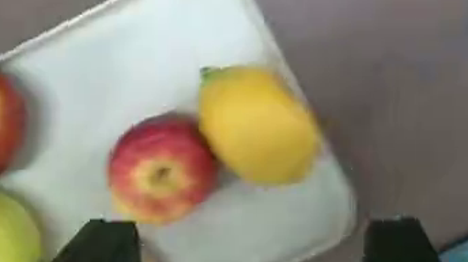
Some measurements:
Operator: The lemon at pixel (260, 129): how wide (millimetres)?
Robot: About 72 mm.
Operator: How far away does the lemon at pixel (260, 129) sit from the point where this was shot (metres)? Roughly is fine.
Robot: Close to 0.31 m.
